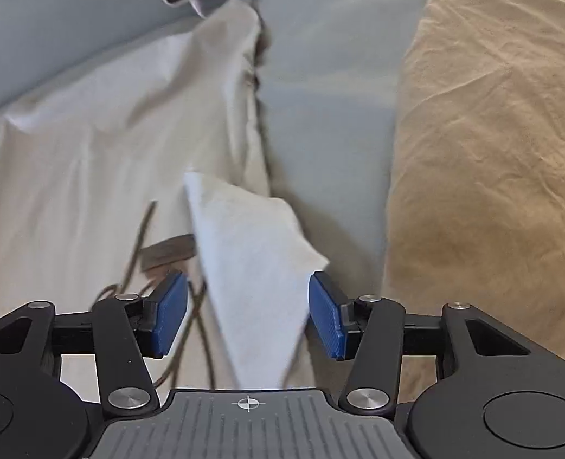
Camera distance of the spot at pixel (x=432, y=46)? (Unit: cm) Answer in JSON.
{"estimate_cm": 20.8}
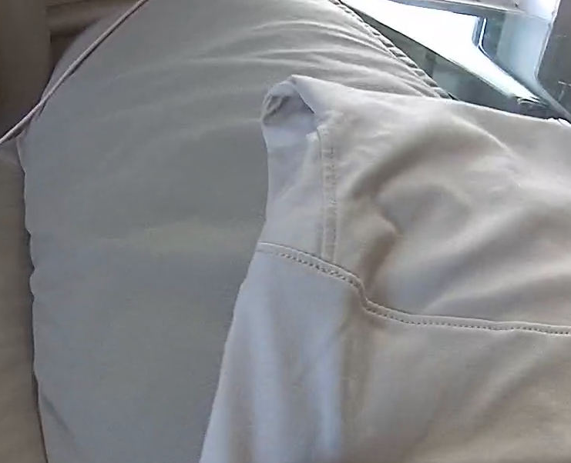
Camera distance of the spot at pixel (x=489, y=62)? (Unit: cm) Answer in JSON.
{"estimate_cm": 66.3}
